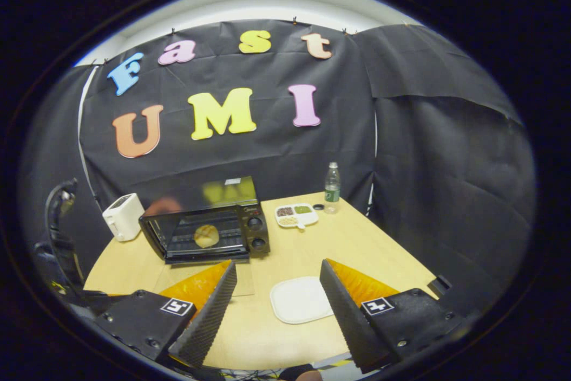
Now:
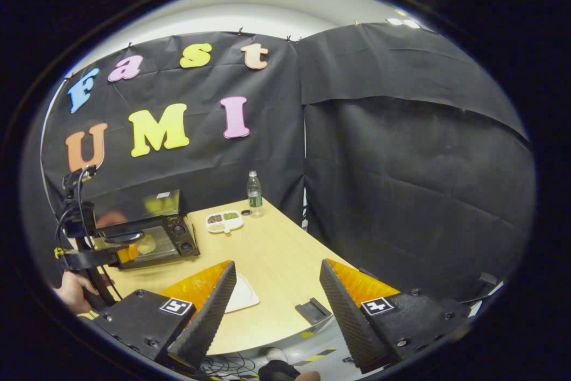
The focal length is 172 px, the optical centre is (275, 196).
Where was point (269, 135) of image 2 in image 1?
[340, 126]
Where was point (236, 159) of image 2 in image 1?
[305, 149]
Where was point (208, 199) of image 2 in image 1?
[273, 189]
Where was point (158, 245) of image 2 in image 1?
[221, 239]
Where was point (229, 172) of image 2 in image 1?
[297, 162]
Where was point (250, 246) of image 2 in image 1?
[330, 245]
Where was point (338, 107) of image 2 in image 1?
[413, 103]
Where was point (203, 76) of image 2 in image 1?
[267, 62]
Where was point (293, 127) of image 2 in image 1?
[364, 120]
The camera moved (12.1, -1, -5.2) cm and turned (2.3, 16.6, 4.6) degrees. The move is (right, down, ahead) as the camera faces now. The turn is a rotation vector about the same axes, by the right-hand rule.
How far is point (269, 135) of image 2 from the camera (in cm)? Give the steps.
In image 1: (340, 126)
Lens distortion: too large to triangulate
Depth by eye ≈ 104.8 cm
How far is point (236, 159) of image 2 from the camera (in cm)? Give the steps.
In image 1: (305, 149)
Lens distortion: too large to triangulate
Depth by eye ≈ 100.2 cm
